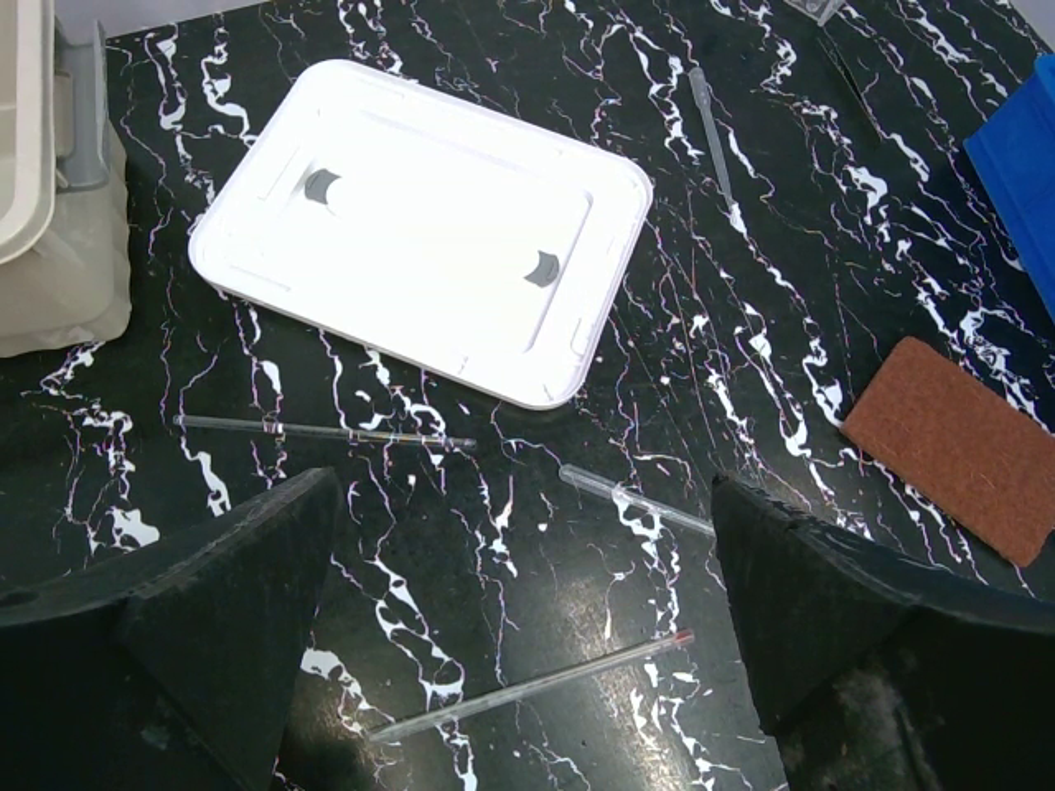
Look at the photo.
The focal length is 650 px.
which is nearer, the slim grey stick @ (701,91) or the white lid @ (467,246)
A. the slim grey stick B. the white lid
B. the white lid
